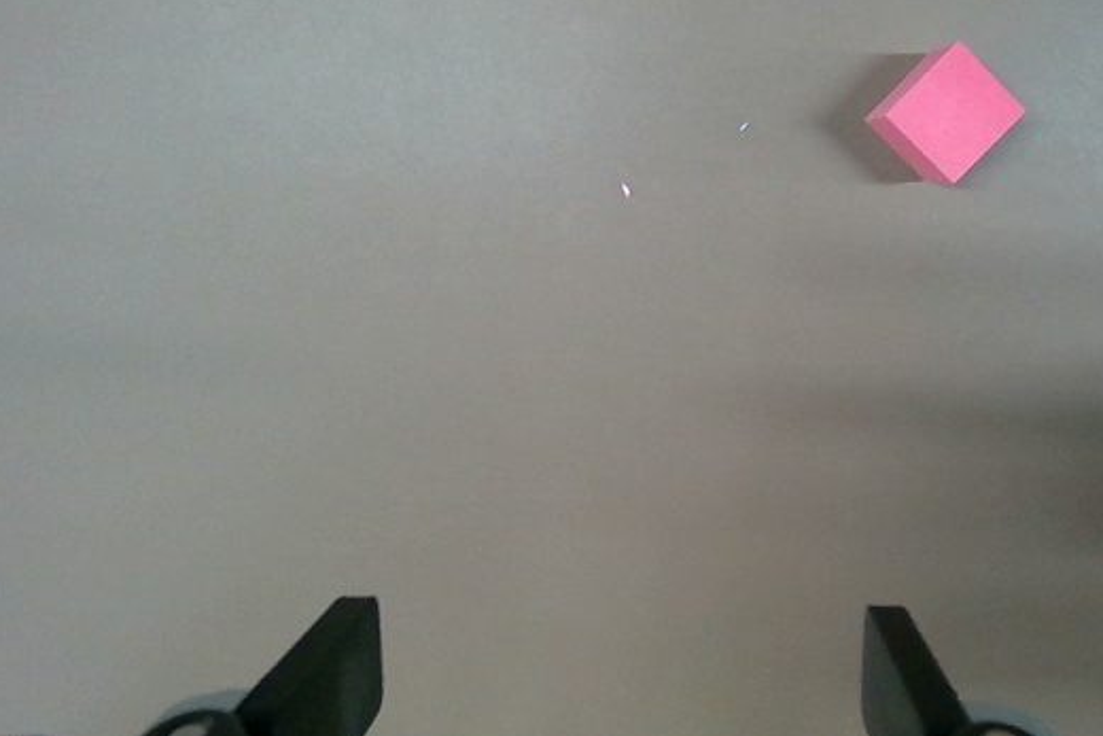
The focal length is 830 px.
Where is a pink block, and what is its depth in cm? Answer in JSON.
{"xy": [949, 113], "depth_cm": 49.2}
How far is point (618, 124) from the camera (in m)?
0.55
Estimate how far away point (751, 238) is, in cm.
56.7
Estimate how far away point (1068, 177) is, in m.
0.55
